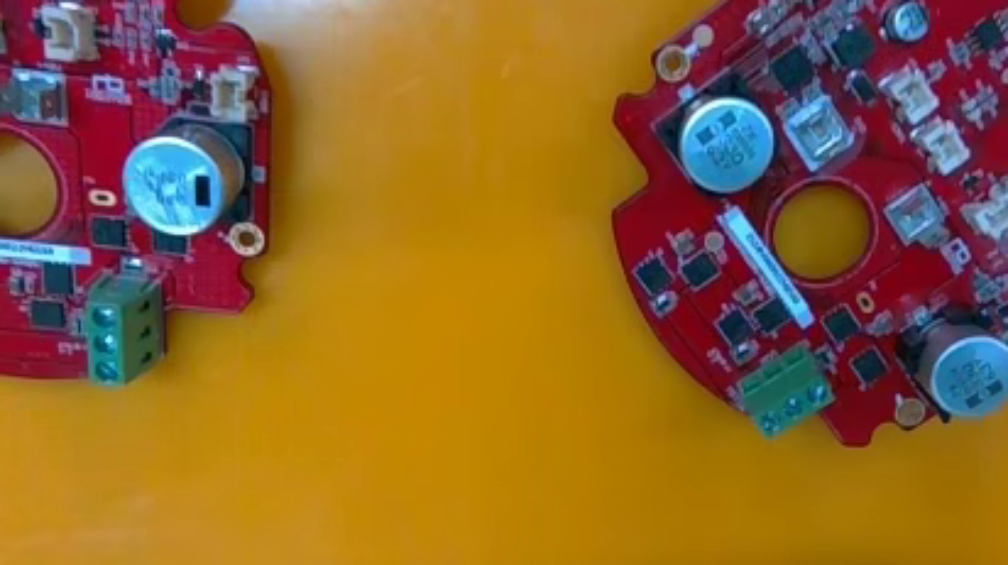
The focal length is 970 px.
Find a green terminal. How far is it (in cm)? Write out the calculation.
Position in the image: (123, 326)
Edge pixels: (123, 275), (123, 385)
Size in pixels = 385 - 275 = 110 px
Actual size ~ 2.0 cm
Distance from the camera = focal length * actual size / size in pixels = 970 * 2.0 / 110 = 17.6 cm
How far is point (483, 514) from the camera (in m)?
0.20
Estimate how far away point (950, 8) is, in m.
0.17
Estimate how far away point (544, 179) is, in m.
0.18
